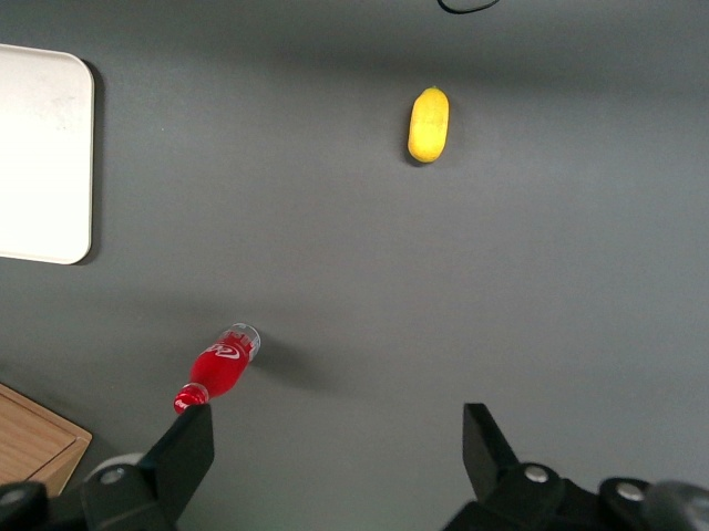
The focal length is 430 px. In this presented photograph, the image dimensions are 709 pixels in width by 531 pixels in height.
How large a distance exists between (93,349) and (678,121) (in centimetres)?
85.4

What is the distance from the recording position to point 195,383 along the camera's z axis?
1.435ft

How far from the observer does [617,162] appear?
561mm

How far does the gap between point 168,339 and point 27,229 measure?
0.238 m

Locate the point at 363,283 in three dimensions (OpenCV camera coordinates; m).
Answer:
(0.006, 0.024, 0.585)

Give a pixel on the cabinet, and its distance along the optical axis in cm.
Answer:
(32, 444), 55.3 cm

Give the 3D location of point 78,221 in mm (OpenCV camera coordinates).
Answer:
(-378, -59, 568)

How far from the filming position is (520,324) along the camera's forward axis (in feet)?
1.956

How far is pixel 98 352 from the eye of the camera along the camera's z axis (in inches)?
23.64

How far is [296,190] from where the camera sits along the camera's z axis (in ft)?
1.851

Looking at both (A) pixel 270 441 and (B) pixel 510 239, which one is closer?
(B) pixel 510 239

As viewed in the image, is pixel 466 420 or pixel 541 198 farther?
pixel 541 198

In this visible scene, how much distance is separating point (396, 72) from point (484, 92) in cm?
11.7

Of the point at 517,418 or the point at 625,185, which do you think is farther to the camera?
the point at 517,418

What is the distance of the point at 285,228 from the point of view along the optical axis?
1.879 ft

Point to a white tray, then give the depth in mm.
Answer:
(39,154), 554 mm

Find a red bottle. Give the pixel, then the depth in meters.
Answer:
(218, 368), 0.468 meters

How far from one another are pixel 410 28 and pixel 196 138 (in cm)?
30.7

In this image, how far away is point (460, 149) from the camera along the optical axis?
0.557m

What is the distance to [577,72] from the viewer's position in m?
0.543
